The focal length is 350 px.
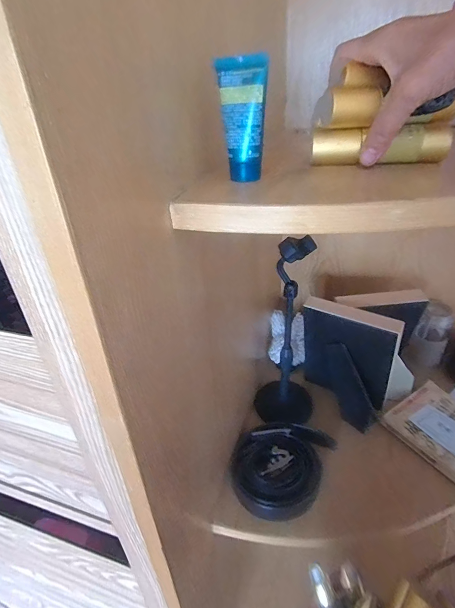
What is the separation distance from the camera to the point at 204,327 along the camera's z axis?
15.58 inches

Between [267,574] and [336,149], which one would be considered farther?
[267,574]

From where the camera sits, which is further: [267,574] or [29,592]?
[29,592]

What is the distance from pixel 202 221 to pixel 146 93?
0.303 feet

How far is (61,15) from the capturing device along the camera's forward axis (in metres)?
0.162

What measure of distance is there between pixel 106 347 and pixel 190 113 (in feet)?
0.682

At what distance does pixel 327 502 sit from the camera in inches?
21.34

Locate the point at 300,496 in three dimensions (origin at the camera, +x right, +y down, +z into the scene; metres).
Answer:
(0.112, 0.295, 0.538)

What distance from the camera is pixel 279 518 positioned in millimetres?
522

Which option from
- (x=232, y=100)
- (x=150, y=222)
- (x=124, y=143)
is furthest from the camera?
(x=232, y=100)

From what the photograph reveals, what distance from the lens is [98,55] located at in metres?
0.190

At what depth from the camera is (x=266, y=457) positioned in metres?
0.561

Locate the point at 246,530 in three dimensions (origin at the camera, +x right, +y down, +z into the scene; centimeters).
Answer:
(2.9, 34.1, 52.8)

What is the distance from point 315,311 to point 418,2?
486 mm

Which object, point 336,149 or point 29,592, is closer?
point 336,149

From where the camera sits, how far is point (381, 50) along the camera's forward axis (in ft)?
0.969

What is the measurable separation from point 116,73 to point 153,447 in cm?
27.8

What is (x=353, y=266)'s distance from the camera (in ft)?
2.450

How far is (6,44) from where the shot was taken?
0.140 m

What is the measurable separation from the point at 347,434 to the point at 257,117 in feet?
1.771

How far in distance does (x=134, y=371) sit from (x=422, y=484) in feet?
1.738

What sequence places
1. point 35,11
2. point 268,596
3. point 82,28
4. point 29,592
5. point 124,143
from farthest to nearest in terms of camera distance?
point 29,592 > point 268,596 > point 124,143 > point 82,28 > point 35,11

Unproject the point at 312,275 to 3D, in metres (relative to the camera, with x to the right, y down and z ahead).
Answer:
(0.189, -0.063, 0.775)
